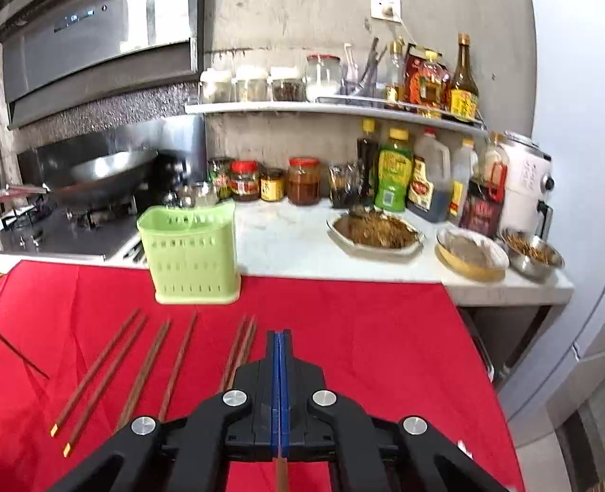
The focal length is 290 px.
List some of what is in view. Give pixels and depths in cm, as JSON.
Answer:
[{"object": "red-covered desk", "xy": [368, 347], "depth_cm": 37.8}, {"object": "green perforated utensil holder", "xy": [191, 256], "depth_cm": 40.0}]

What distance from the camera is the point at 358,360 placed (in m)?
0.36

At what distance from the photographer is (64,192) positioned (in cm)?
51.0

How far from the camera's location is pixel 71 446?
0.616 ft

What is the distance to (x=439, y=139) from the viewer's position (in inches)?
29.70

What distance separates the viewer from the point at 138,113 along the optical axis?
762 mm

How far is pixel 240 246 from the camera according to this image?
0.61 meters

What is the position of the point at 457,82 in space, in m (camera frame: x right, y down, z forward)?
(0.422, -0.443, 0.616)

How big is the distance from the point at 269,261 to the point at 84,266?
40.9 cm

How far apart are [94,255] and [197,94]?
21.36 inches

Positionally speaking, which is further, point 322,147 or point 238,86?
point 322,147

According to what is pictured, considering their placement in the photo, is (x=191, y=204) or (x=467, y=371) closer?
(x=467, y=371)

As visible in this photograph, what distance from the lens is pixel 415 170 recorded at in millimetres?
782

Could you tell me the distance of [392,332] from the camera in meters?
0.40

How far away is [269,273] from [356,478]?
19.00 inches

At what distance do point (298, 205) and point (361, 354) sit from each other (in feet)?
1.78

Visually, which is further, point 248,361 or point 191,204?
point 191,204

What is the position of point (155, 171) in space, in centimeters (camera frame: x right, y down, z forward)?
(-47.9, -25.6, 85.9)
